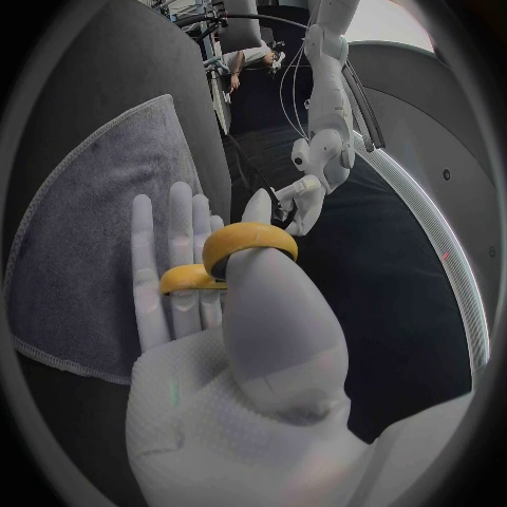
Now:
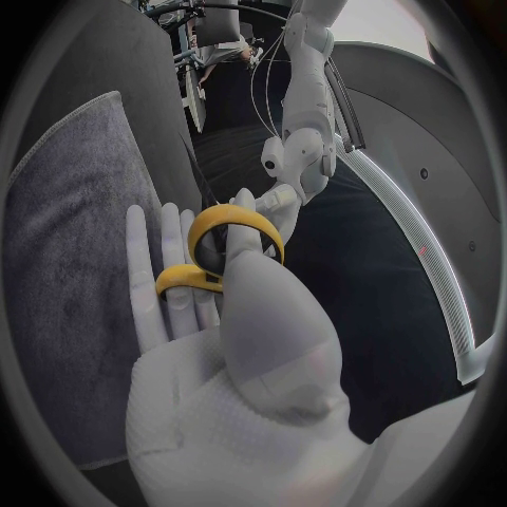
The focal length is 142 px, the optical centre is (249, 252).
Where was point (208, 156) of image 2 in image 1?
[235, 157]
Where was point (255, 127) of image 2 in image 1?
[282, 128]
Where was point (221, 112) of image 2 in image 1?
[246, 115]
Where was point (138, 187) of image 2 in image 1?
[187, 173]
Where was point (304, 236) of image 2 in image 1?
[328, 234]
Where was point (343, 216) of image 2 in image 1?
[367, 216]
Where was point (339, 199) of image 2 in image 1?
[363, 200]
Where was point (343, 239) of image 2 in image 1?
[366, 239]
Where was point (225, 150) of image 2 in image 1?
[251, 151]
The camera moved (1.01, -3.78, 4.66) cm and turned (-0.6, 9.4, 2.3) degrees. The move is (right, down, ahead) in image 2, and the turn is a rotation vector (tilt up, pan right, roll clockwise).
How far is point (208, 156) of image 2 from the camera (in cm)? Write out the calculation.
Same point in image 1: (235, 157)
Lens distortion: too large to triangulate
Depth: about 166.2 cm
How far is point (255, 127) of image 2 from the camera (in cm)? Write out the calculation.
Same point in image 1: (282, 128)
Lens distortion: too large to triangulate
Depth: about 216.0 cm
